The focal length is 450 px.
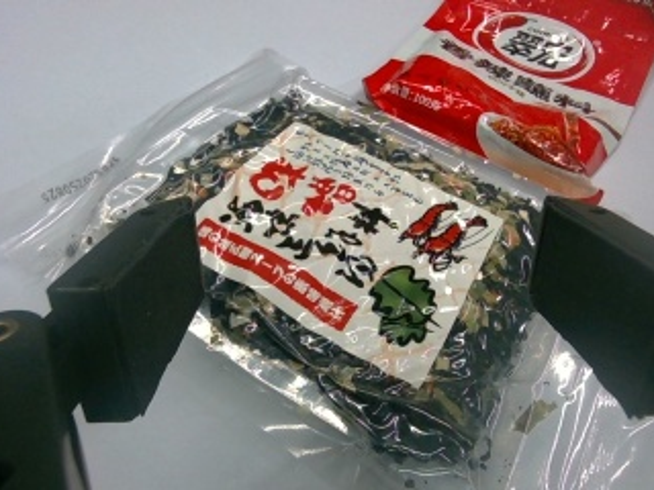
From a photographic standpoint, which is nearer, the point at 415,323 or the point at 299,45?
the point at 415,323

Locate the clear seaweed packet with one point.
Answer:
(346, 276)

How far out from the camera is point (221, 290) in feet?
0.57

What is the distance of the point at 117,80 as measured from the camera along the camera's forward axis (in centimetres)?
27.2

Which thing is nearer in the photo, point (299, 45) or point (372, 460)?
point (372, 460)

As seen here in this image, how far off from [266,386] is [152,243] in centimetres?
9.2

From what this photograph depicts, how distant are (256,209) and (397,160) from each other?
79 millimetres

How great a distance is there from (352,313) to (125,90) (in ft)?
0.66

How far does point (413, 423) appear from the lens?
146mm

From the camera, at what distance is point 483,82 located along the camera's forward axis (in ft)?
0.89

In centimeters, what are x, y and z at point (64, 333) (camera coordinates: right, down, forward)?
(-4.0, 1.4, 6.9)

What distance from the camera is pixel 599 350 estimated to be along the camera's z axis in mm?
84

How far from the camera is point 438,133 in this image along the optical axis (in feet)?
0.83

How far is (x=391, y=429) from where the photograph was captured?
0.476 feet

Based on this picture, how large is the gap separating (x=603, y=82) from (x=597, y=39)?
4.2 centimetres

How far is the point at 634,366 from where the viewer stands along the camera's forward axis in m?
0.08

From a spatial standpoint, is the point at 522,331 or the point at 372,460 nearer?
the point at 372,460

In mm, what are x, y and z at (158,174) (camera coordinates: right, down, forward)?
(-81, -34, 215)
